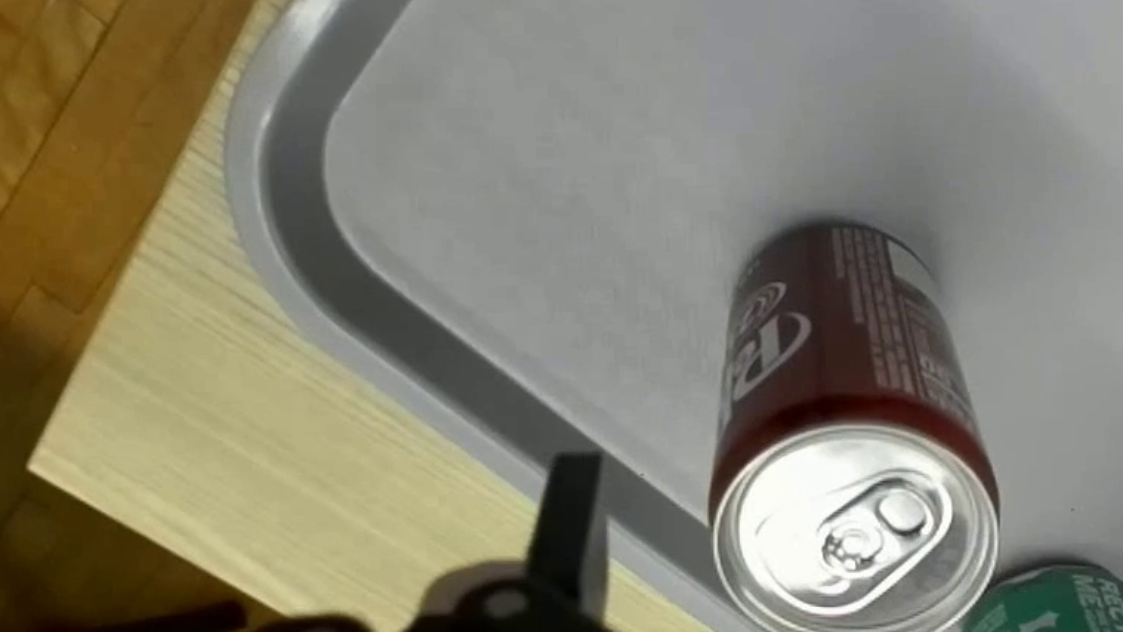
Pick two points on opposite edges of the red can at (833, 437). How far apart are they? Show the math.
True size ≈ 5.1 cm
Opposite edges: (718, 437), (981, 437)
Size in the image = 981 - 718 = 263 px
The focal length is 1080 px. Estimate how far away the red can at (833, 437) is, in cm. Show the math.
Depth = focal length · true size / size in the image = 1080 · 5.1 / 263 = 20.9 cm
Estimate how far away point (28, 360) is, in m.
1.194
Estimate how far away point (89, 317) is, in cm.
116.4
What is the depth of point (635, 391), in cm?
31.7
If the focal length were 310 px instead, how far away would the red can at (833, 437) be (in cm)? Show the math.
Depth = focal length · true size / size in the image = 310 · 5.1 / 263 = 6.0 cm
